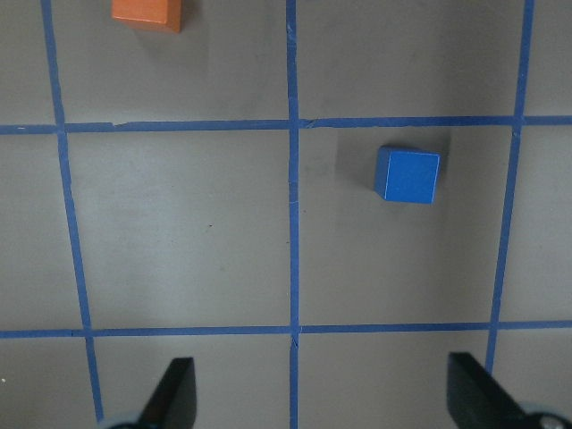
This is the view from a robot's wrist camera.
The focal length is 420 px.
The gripper's remaining advance to be level with the blue block is 25.2 centimetres.
The blue block lies to the gripper's right.
Going by the hand-eye camera, the hand must shift toward the blue block up.
